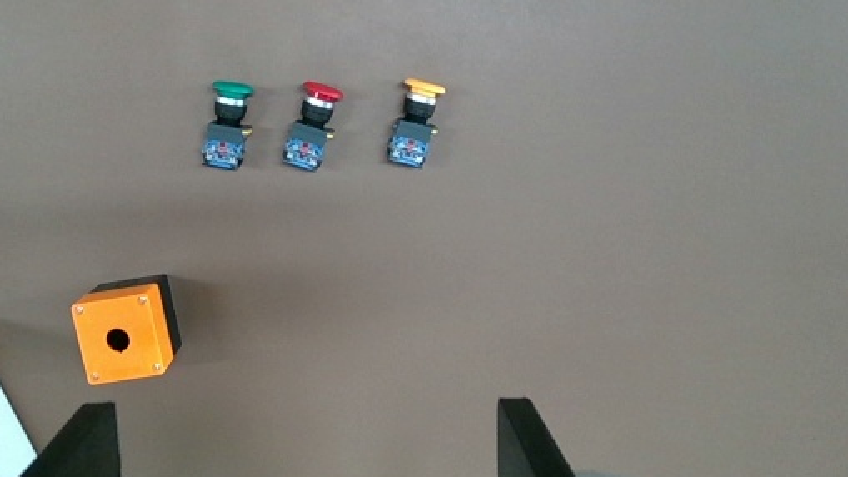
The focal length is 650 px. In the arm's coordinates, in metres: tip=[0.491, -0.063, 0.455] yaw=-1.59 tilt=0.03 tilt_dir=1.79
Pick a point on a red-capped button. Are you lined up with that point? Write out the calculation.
Red-capped button: pixel (322, 90)
Where the gripper would land: (349, 178)
Offset right in the picture ≈ -0.023 m
Offset up in the picture ≈ 0.084 m
Picture right, in the arm's axes = (cos(yaw), sin(yaw)) = (cos(-1.59), sin(-1.59)) = (-0.019, -1.000)
Picture up, in the arm's axes = (-sin(yaw), cos(yaw)) = (1.000, -0.019)
Move = offset right * picture right + offset up * picture up = -0.023 * (-0.019, -1.000) + 0.084 * (1.000, -0.019) = (0.084, 0.021) m
Goal = tip + move = (0.491, -0.063) + (0.084, 0.021) = (0.575, -0.042) m
Distance to move = sqrt(0.084^2 + 0.021^2) = 0.087 m
Lined up (within 0.02 m)? 0.087 >= 0.02, so no
